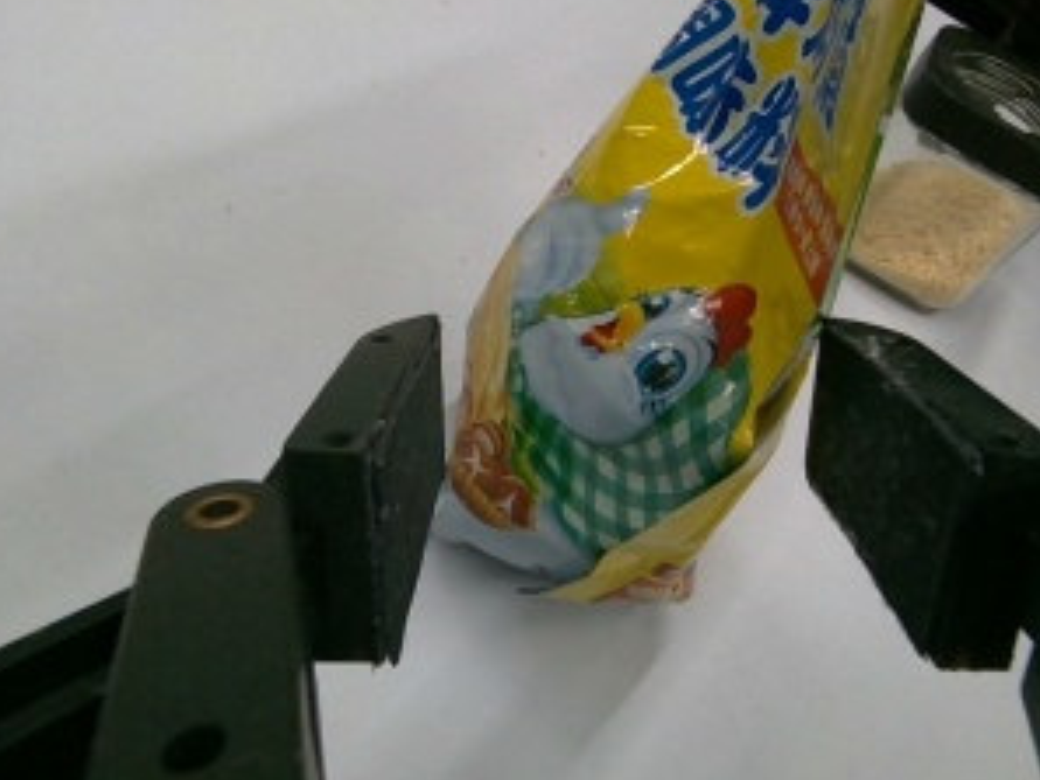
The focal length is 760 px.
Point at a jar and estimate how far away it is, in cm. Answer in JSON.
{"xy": [992, 141], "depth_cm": 26.5}
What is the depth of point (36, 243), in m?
0.213
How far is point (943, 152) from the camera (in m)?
0.277
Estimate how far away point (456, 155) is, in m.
0.291
